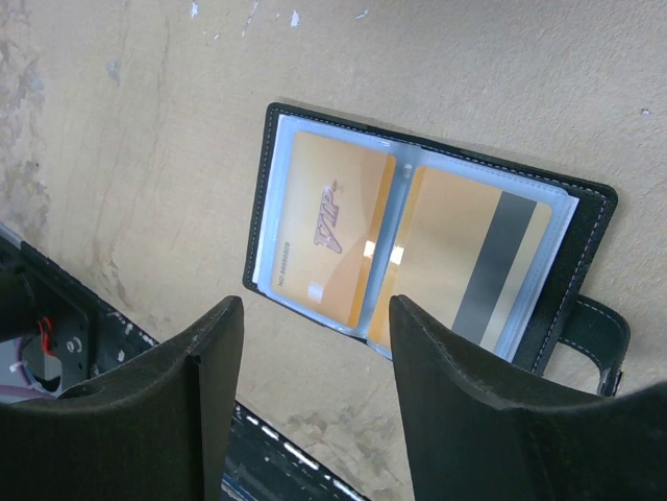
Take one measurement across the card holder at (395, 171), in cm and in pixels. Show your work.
Real size ≈ 15.6 cm
Edges: (253, 207), (578, 291)
Apparent size = √((578 - 253)² + (291 - 207)²) = 336 px
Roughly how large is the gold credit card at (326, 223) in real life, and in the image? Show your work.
Real size ≈ 8.5 cm
Edges: (307, 307), (346, 143)
Apparent size = √((346 - 307)² + (307 - 143)²) = 169 px
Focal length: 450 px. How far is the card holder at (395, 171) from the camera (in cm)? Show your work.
Depth = focal length · real size / apparent size = 450 · 15.6 / 336 = 20.9 cm
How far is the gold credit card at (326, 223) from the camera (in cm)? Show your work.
Depth = focal length · real size / apparent size = 450 · 8.5 / 169 = 22.6 cm
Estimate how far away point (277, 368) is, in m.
0.274
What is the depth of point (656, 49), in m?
0.145
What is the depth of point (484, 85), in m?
0.176
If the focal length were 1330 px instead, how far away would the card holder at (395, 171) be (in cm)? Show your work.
Depth = focal length · real size / apparent size = 1330 · 15.6 / 336 = 61.8 cm
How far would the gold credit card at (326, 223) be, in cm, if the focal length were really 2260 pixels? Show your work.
Depth = focal length · real size / apparent size = 2260 · 8.5 / 169 = 113.7 cm
